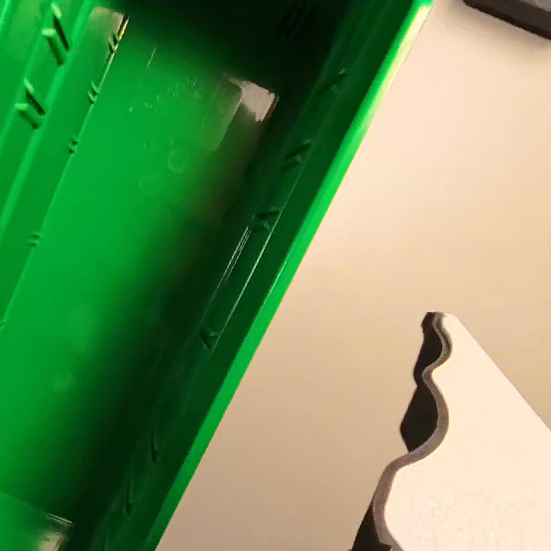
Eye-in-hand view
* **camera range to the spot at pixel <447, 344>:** 0.121 m
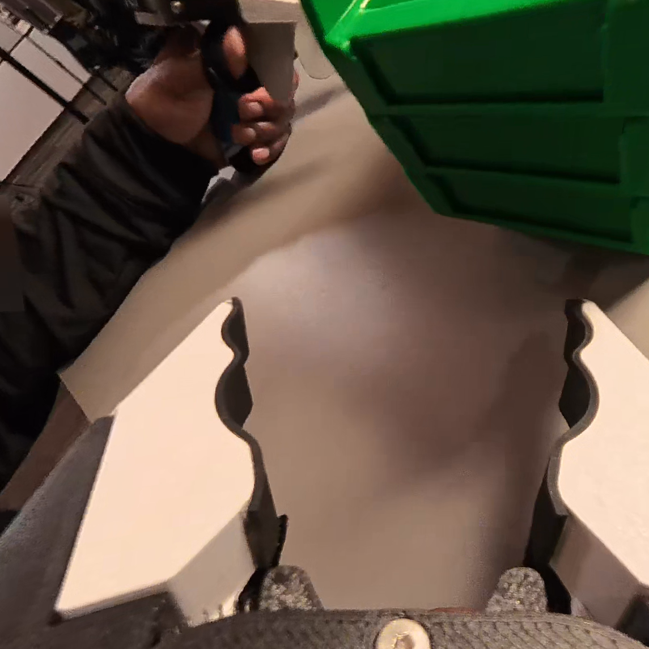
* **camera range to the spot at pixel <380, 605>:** 0.151 m
